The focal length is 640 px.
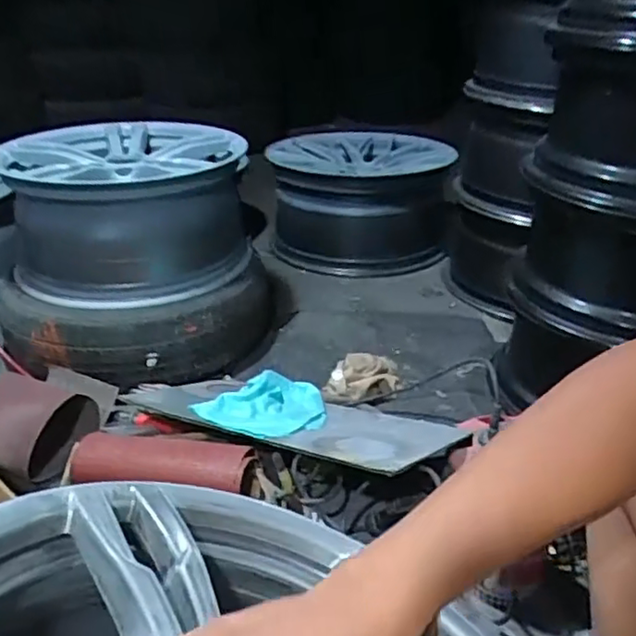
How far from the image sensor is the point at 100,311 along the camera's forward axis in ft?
3.841

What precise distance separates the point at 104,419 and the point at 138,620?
28.68 inches

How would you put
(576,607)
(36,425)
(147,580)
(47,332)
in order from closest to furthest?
(147,580), (576,607), (36,425), (47,332)

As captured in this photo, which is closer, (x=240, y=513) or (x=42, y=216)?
(x=240, y=513)

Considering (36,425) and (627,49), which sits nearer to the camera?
(627,49)

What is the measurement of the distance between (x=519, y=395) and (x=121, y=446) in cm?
67.5

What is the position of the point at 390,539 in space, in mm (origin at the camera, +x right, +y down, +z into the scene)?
(41, 125, 360)

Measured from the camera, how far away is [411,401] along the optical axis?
120.0 centimetres

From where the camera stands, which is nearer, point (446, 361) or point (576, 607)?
point (576, 607)

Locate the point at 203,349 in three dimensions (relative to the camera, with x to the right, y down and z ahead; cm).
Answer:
(-22.3, 6.2, 124.5)

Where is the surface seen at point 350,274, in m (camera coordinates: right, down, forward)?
(0.087, -0.116, 1.689)

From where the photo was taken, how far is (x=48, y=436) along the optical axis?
3.387ft

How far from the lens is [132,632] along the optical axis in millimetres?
469

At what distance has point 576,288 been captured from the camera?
44.08 inches

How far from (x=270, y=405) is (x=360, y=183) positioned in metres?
0.730

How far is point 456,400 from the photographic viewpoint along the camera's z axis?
1.223 m

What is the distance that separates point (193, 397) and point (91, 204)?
38.5 centimetres

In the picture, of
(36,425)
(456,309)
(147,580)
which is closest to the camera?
(147,580)

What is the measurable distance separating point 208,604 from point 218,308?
2.636 feet

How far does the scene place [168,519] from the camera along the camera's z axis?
56.4 cm

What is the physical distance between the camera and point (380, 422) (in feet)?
3.345

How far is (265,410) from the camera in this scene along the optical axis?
104.7cm

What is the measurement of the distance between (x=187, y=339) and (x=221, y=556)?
64.6 centimetres
